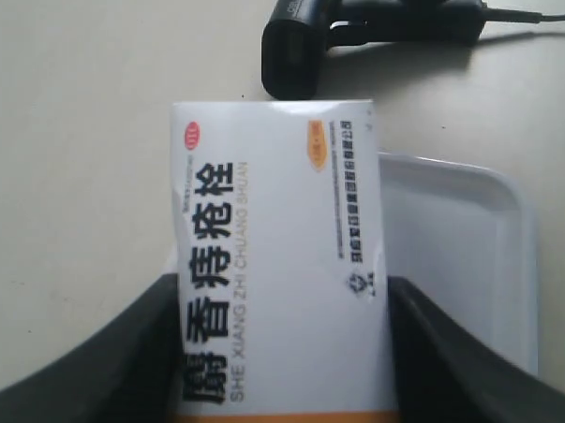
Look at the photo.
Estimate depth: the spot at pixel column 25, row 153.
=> 34 cm
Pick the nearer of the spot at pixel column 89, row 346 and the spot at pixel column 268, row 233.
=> the spot at pixel column 89, row 346
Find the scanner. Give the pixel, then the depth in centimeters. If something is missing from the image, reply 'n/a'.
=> column 296, row 38, 30 cm
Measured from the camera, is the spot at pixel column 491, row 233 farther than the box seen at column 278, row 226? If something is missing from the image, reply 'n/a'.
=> yes
